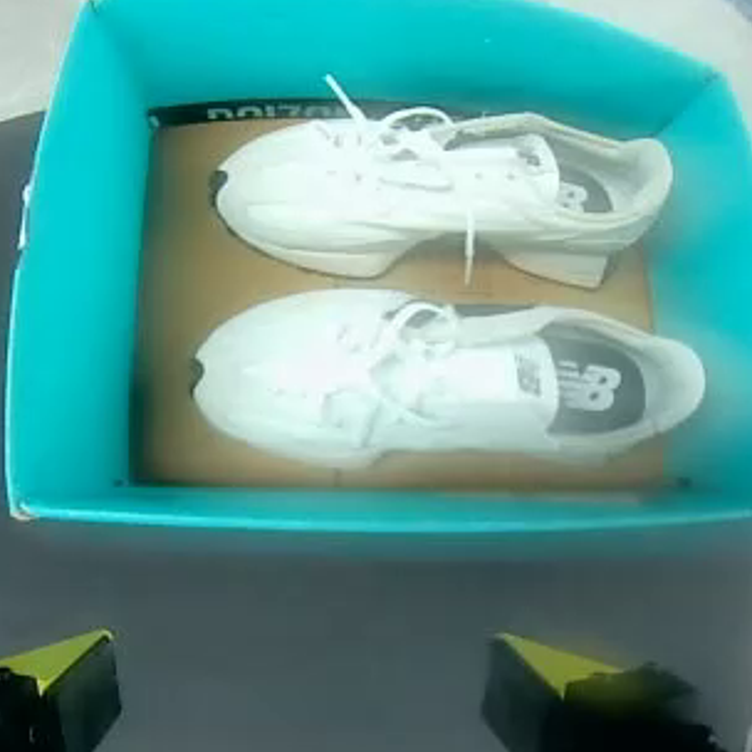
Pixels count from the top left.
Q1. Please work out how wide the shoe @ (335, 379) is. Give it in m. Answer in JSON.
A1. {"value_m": 0.074}

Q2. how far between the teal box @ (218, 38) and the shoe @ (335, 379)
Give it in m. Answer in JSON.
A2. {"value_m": 0.227}

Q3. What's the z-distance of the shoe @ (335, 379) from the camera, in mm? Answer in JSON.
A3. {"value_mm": 255}

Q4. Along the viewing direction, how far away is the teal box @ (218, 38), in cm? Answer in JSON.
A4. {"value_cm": 24.1}

